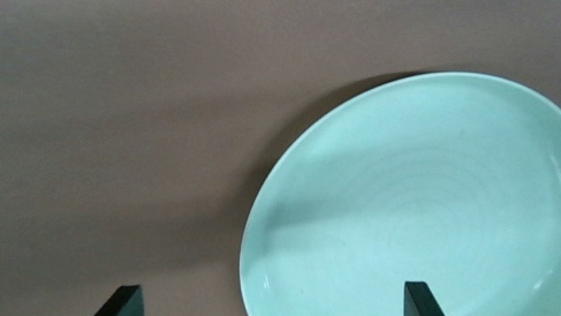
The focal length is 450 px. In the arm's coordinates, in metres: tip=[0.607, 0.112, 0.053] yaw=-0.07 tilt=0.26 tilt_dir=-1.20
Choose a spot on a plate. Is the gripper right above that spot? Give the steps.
Plate: pixel (455, 181)
Spot straight below the gripper: (269, 216)
Error right in the image ≈ 0.096 m
Error up in the image ≈ 0.010 m
Image right, in the arm's axes = (cos(yaw), sin(yaw)) = (cos(-0.07), sin(-0.07)) = (0.998, -0.070)
Image up, in the arm's axes = (-sin(yaw), cos(yaw)) = (0.070, 0.998)
Move = error right × image right + error up × image up = 0.096 × (0.998, -0.070) + 0.010 × (0.070, 0.998) = (0.097, 0.003) m
Goal = tip + move = (0.607, 0.112) + (0.097, 0.003) = (0.704, 0.115) m
Distance to move = √(0.097² + 0.003²) = 0.097 m
Lined up (within 0.02 m)? 0.097 ≥ 0.02, so no
